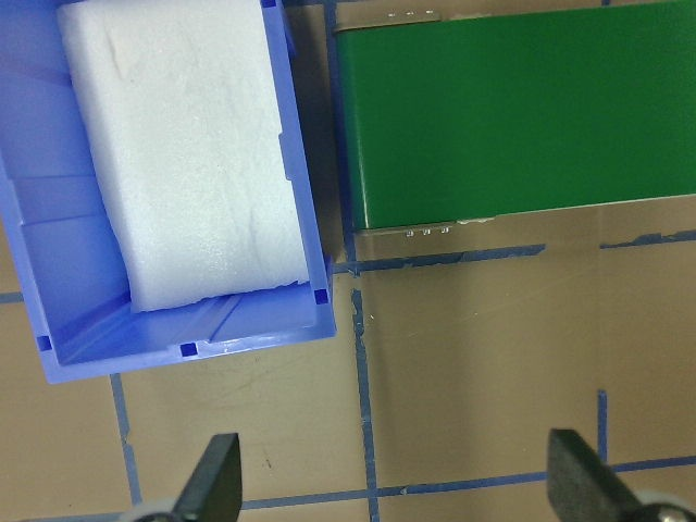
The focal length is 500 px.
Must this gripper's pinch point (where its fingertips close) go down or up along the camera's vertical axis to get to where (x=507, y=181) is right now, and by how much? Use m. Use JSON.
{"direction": "up", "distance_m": 0.122}

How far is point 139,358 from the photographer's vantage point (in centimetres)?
34.6

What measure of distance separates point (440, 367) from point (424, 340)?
32 mm

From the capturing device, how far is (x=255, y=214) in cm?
43.4

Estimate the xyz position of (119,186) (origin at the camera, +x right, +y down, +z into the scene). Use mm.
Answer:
(-196, -65, 426)

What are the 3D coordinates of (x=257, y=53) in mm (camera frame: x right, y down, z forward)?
(-77, -171, 413)

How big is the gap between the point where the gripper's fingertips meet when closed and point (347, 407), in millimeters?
355

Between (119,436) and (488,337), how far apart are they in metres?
0.380

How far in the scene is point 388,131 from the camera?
1.277 ft

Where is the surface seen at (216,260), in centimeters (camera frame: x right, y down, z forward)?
(-11.7, -0.2, 43.9)

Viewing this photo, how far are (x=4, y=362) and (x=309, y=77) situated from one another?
39.8 centimetres

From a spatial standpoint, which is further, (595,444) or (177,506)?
(595,444)

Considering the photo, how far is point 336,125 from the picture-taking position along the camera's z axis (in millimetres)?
455

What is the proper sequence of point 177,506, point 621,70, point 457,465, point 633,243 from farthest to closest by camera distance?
point 457,465 > point 633,243 > point 621,70 > point 177,506

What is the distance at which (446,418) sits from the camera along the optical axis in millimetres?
509

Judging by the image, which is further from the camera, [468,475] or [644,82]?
[468,475]

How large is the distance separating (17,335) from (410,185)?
0.398 meters

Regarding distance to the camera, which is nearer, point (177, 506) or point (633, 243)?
point (177, 506)

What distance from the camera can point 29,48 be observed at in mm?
368

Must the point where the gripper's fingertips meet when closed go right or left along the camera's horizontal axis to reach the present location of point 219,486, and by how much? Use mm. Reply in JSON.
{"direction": "left", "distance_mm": 45}

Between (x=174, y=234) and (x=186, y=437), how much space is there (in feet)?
0.696

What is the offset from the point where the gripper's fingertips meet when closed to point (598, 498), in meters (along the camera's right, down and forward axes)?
(0.044, -0.004, -0.046)

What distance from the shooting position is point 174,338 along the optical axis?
14.14 inches

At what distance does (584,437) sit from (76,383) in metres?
0.513

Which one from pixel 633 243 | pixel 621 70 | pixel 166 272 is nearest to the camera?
pixel 621 70

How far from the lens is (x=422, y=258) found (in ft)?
1.574

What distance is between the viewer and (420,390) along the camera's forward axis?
50.3 cm
